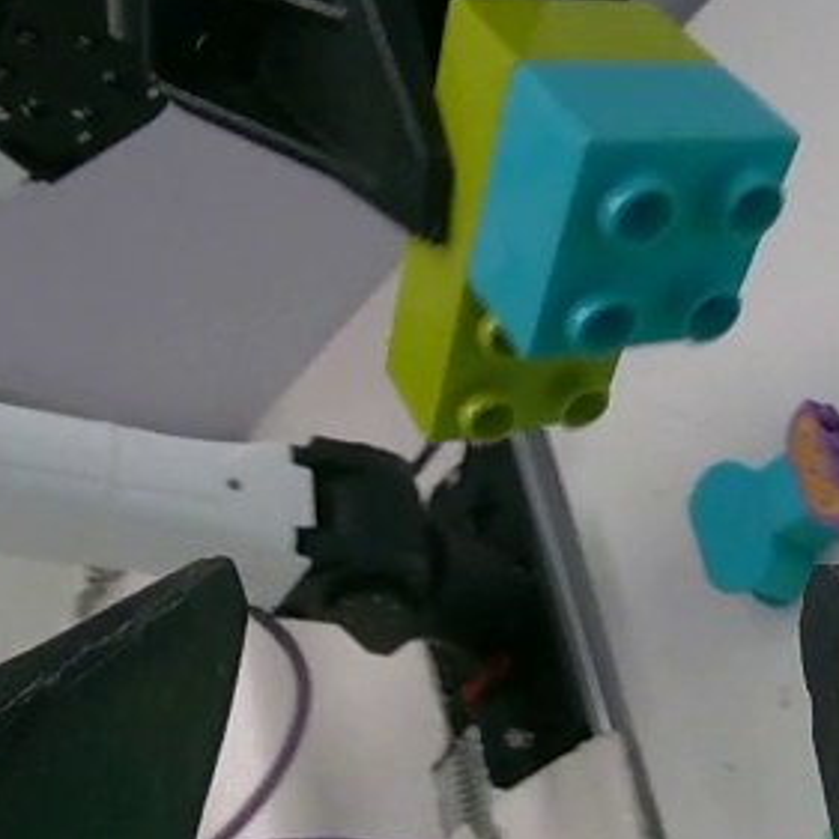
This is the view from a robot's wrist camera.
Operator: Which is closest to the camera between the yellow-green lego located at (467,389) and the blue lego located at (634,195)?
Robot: The blue lego
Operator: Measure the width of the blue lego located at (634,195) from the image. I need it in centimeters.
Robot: Roughly 3.4 centimeters
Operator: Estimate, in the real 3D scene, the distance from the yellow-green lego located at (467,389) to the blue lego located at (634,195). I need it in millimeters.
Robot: Roughly 52 millimeters
